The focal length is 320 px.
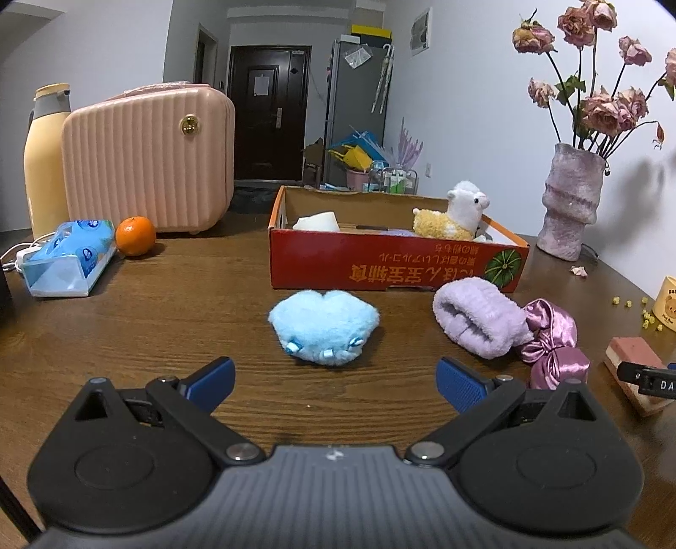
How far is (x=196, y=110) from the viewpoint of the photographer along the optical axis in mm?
367

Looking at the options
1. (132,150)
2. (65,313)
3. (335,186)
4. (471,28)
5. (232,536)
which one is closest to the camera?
(232,536)

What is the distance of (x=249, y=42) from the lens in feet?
11.266

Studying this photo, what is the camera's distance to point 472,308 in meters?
0.260

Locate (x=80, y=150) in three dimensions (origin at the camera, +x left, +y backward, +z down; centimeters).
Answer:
(40.9, -34.8, -21.0)

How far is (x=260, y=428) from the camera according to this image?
18.7 cm

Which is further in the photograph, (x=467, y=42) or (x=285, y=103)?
(x=285, y=103)

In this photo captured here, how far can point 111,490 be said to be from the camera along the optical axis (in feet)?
0.122

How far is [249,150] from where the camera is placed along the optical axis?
4307mm

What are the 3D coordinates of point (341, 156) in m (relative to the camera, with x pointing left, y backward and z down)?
(-0.044, -2.600, -1.096)

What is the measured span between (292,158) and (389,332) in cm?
463.0

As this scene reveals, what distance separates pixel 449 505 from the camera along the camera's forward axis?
1.66 inches

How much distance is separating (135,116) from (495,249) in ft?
1.734

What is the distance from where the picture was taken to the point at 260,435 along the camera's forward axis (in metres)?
0.182

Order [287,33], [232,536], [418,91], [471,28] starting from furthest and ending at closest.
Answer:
[287,33]
[418,91]
[471,28]
[232,536]

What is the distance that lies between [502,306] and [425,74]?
2081mm

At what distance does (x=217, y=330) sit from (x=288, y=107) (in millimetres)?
4623

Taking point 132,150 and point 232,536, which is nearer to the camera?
point 232,536

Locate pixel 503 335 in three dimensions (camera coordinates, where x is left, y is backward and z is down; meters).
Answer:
(-0.138, -0.233, 0.045)

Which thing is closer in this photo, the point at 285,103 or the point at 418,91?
the point at 418,91

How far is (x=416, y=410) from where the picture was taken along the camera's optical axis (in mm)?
211

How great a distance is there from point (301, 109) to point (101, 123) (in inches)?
173.06

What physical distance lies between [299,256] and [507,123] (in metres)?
1.148
